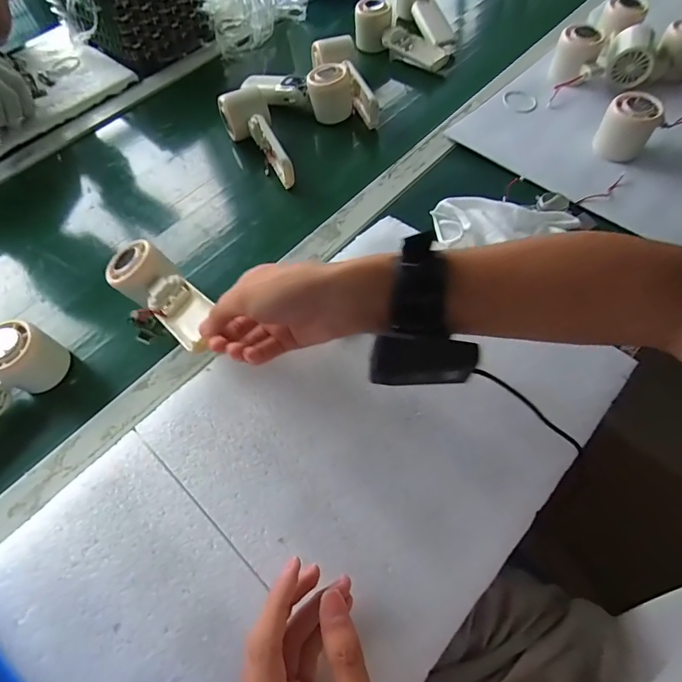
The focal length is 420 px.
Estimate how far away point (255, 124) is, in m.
0.521
